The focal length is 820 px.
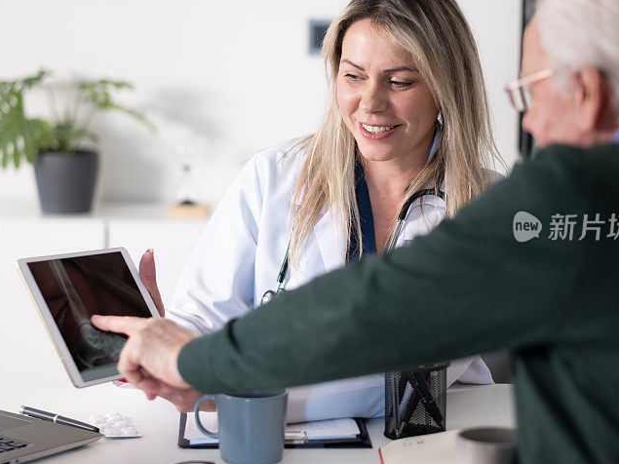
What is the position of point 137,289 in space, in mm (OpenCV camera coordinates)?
(-308, 102, 1486)

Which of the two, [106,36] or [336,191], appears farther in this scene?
[106,36]

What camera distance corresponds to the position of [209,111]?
3.47 meters

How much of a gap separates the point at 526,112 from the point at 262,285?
1011 mm

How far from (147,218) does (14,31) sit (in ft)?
3.56

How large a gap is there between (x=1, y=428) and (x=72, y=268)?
0.30 m

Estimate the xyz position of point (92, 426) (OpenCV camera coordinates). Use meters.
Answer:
(-0.38, 0.34, 1.45)

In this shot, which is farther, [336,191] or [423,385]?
[336,191]

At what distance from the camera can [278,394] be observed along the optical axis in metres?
1.31

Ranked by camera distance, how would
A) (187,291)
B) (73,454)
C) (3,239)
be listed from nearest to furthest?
1. (73,454)
2. (187,291)
3. (3,239)

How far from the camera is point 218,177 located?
3.48m

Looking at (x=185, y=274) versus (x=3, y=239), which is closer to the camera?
(x=185, y=274)

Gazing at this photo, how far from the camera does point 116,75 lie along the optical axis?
348 centimetres

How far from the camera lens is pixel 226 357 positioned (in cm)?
97

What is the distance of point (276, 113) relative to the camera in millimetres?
3448

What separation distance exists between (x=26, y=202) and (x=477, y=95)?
229cm

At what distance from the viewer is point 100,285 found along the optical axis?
4.71 feet

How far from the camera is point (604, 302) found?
79 cm

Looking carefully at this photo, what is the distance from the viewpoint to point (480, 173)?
195 centimetres

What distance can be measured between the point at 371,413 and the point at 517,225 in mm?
826

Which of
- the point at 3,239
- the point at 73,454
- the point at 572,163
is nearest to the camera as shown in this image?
the point at 572,163

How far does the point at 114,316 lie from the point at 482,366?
2.76 ft

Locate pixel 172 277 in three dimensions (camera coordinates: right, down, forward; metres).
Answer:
(-0.52, 0.17, 3.12)
